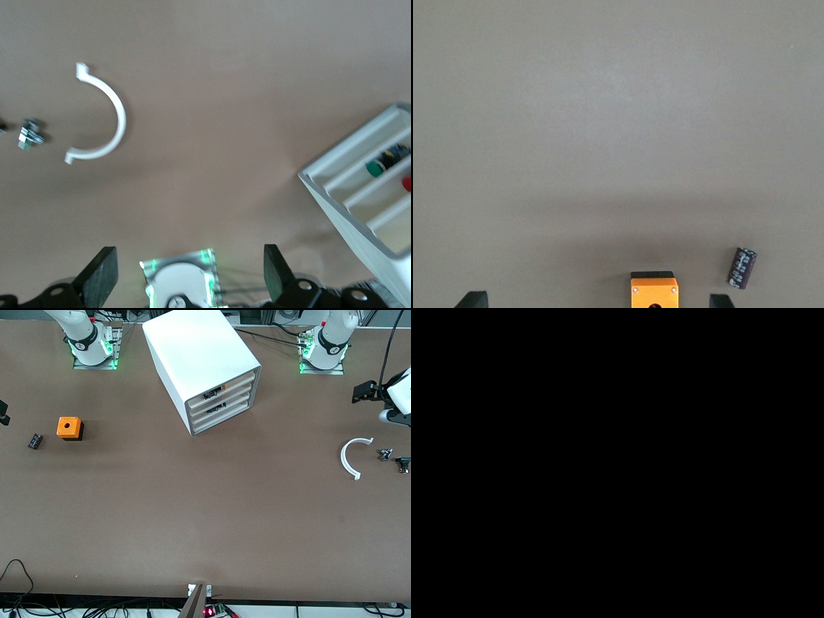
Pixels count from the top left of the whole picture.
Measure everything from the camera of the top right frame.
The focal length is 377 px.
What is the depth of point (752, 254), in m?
0.599
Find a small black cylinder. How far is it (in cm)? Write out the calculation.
Pixel: (743, 266)
Edges: (735, 288), (747, 249)
Size in the image = sqrt((747 - 735)^2 + (288 - 249)^2) = 41 px
True size ≈ 6.6 cm
Distance from the camera = focal length * true size / size in the image = 377 * 6.6 / 41 = 60.7 cm
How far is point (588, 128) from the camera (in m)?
0.608
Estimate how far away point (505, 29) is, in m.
0.594
